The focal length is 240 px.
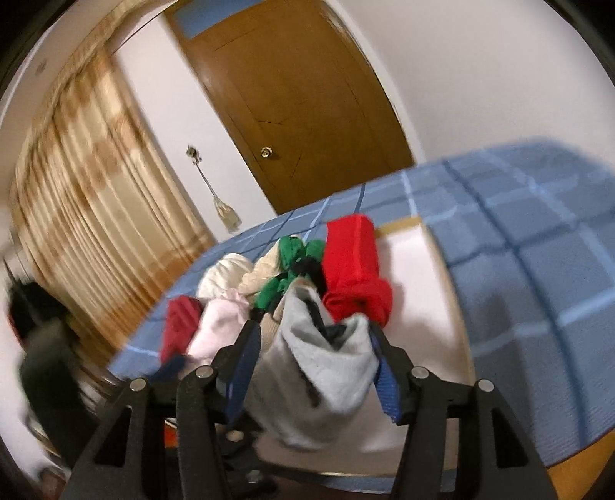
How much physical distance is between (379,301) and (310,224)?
13.74 inches

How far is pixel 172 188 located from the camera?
3.889ft

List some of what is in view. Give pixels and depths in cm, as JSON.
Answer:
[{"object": "open drawer", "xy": [423, 292], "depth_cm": 20.0}, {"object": "rolled grey underwear", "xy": [319, 373], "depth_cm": 9.7}]

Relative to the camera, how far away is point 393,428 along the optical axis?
0.118m

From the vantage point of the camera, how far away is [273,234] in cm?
56.1

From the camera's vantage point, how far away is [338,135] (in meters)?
1.182

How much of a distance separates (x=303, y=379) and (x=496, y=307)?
15.7 centimetres

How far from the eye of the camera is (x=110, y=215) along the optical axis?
3.816ft

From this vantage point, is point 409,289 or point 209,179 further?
point 209,179

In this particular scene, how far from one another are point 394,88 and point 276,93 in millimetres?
683

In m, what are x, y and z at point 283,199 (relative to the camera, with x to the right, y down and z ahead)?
(-0.157, -0.388, 1.356)

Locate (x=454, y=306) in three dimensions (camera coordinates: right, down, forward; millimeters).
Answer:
(103, 30, 143)

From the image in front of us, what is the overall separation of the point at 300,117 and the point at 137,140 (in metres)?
0.979

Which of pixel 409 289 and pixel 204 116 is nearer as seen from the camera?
pixel 409 289

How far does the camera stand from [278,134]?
116.7 cm

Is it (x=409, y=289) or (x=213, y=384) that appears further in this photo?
(x=409, y=289)

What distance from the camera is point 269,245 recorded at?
510 millimetres

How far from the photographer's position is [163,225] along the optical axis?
3.973 feet
